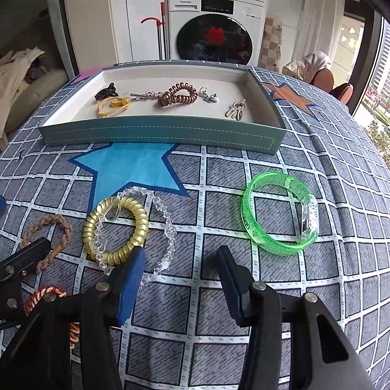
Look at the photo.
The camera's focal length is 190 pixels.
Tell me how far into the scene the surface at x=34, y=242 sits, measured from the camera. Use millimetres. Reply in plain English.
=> Along the camera's viewing axis, the surface at x=34, y=242 is 97 mm out.
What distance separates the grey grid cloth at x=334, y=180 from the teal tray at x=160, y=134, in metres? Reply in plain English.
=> The distance of the grey grid cloth at x=334, y=180 from the teal tray at x=160, y=134 is about 0.207 m.
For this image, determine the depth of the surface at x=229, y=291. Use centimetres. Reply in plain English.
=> Measured from the camera, the surface at x=229, y=291 is 7.6 cm away.
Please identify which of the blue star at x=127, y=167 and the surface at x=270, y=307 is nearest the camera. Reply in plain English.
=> For the blue star at x=127, y=167 versus the surface at x=270, y=307, closer to the camera is the surface at x=270, y=307.
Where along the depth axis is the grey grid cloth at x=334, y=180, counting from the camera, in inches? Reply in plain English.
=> In this image, the depth of the grey grid cloth at x=334, y=180 is roughly 6.9 in.
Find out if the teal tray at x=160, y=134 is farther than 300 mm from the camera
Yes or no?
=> No
